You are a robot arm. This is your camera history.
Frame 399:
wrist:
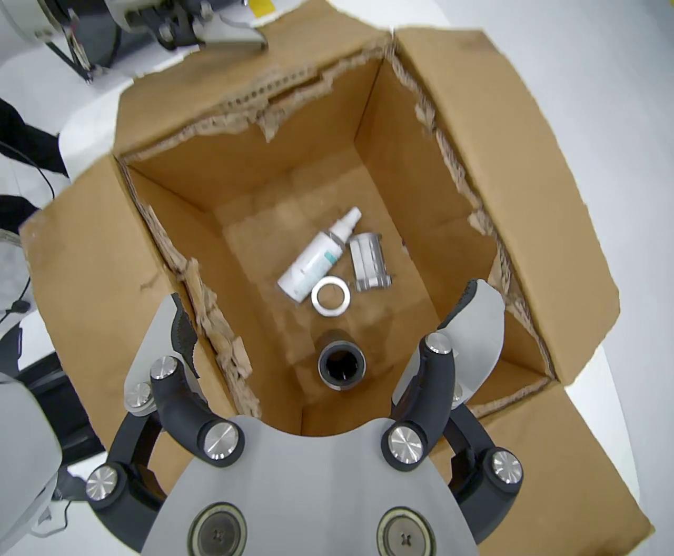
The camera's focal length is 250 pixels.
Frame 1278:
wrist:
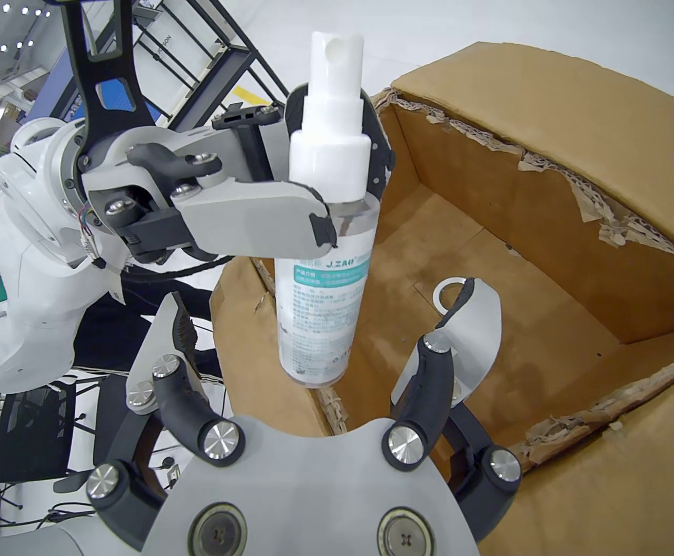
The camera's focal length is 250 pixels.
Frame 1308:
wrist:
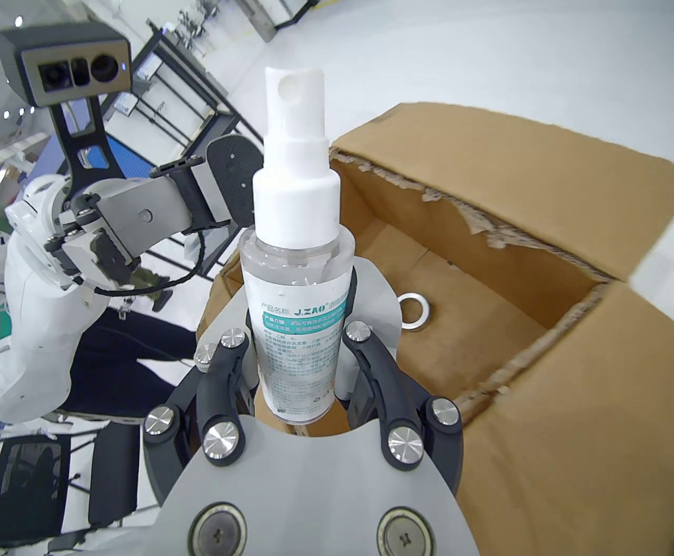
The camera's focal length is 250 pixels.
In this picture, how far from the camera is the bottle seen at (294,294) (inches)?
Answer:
approximately 3.0 inches
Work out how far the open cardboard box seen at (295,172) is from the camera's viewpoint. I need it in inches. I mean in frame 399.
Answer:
approximately 13.2 inches
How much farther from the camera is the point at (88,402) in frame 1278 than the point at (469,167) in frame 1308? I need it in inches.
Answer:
65.4 inches
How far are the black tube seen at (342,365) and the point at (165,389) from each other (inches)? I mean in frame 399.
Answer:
approximately 9.4 inches
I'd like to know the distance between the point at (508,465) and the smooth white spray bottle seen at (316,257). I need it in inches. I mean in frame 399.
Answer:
approximately 10.1 inches
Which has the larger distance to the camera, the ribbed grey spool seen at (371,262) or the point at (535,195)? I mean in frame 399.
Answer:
the ribbed grey spool seen at (371,262)
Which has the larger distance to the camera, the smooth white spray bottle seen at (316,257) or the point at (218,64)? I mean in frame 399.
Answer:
the smooth white spray bottle seen at (316,257)
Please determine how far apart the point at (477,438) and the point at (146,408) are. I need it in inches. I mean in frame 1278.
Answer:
approximately 4.1 inches
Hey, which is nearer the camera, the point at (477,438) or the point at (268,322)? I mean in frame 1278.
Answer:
the point at (477,438)
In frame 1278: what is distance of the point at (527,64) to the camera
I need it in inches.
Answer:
approximately 7.1 inches
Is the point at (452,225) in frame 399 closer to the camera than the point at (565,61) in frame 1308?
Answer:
yes
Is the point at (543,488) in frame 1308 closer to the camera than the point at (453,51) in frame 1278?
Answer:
yes
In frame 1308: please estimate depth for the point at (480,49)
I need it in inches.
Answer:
approximately 51.9 inches
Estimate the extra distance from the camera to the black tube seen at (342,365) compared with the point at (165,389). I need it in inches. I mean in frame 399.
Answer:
approximately 8.6 inches
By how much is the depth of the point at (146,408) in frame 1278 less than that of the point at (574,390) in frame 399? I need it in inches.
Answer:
10.4 inches
